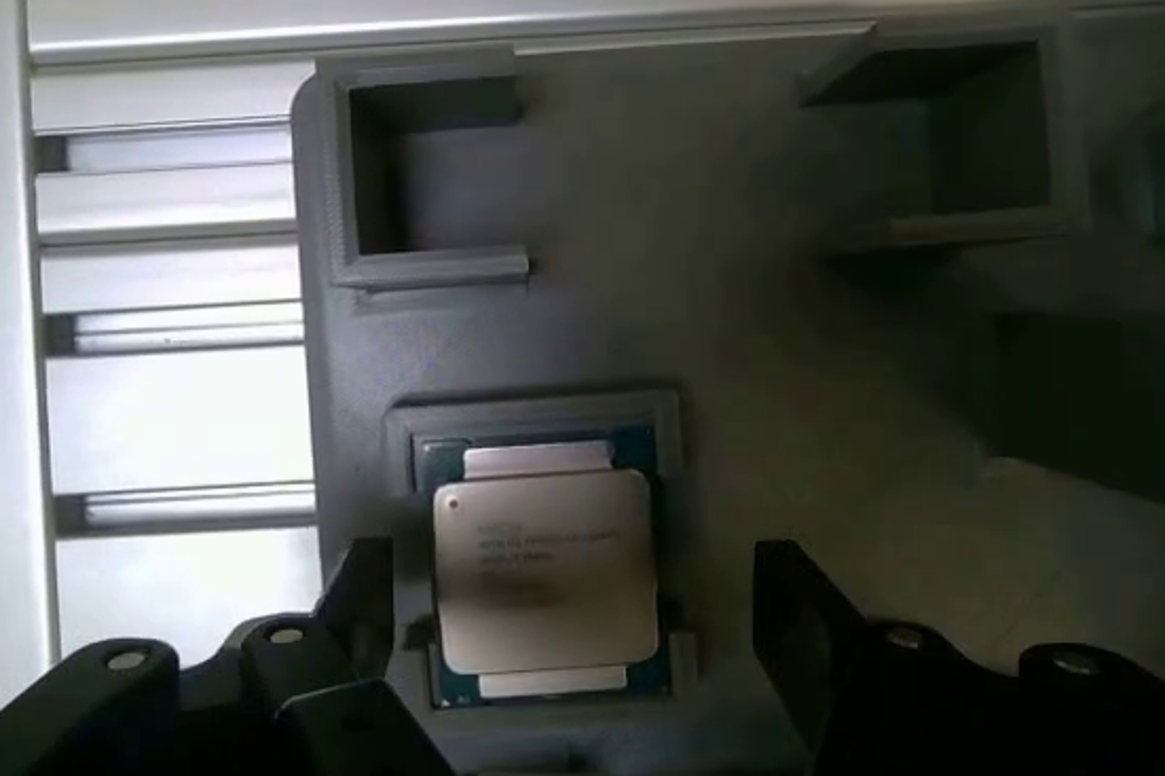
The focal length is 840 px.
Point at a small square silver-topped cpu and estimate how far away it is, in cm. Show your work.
Pixel: (546, 578)
Endpoints: (435, 580), (655, 565)
Size in the image = sqrt((655 - 435)^2 + (580 - 565)^2) = 221 px
Physical size ≈ 4.1 cm
Distance = focal length * physical size / size in the image = 840 * 4.1 / 221 = 15.6 cm
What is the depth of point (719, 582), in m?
0.172
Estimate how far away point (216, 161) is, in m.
0.180
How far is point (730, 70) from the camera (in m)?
0.173
